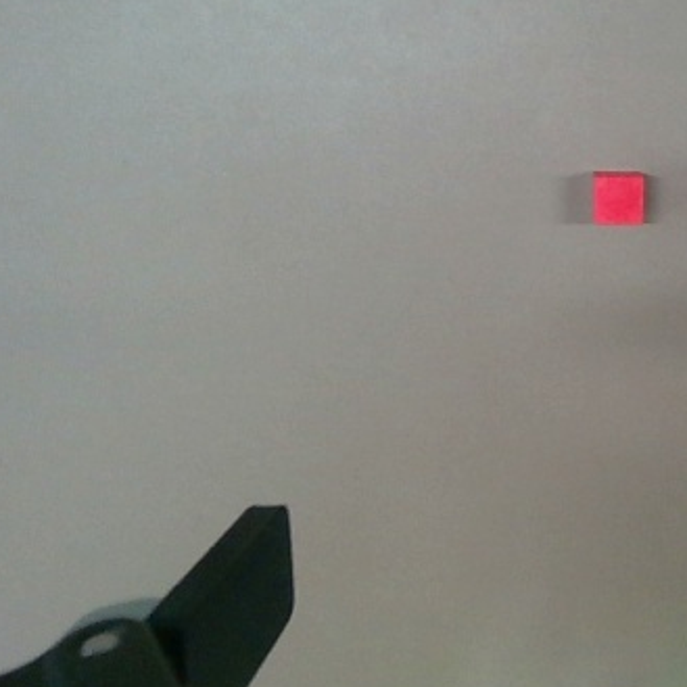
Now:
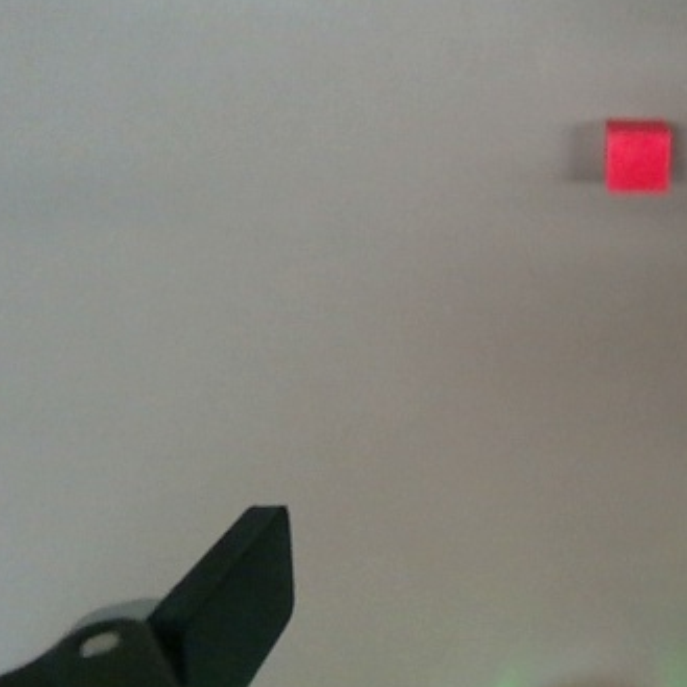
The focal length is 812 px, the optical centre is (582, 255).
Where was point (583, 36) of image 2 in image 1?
[574, 106]
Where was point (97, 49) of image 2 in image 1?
[195, 120]
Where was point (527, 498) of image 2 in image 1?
[529, 510]
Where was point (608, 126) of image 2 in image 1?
[594, 176]
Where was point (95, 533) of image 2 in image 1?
[142, 550]
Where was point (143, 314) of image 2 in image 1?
[208, 340]
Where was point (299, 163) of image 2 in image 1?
[347, 210]
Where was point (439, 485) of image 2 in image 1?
[452, 498]
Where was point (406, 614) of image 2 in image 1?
[418, 633]
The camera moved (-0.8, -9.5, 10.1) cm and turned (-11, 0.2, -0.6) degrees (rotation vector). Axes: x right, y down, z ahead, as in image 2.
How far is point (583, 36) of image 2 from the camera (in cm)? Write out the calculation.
Match in image 1: (574, 106)
Lens distortion: small
Without the rotation = (574, 106) rotated by (11, -0.2, 0.6) degrees = (573, -63)
Parallax in y = -63 - 36 = -99 px
Pixels from centre = -63 - 255 = -318 px
Depth = (focal length * move down - pixels from centre * move ahead) / parallax = (812 * (-9.5) - (-318) * 10.1) / (-99) = (-7714 - (-3211.8)) / (-99) = -4502.2 / (-99) = 45.5 cm
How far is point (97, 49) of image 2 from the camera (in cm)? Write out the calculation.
Match in image 1: (195, 120)
Lens distortion: small
Without the rotation = (195, 120) rotated by (11, -0.2, 0.6) degrees = (173, -52)
Parallax in y = -52 - 49 = -101 px
Pixels from centre = -52 - 255 = -307 px
Depth = (focal length * move down - pixels from centre * move ahead) / parallax = (812 * (-9.5) - (-307) * 10.1) / (-101) = (-7714 - (-3100.7)) / (-101) = -4613.3 / (-101) = 45.7 cm
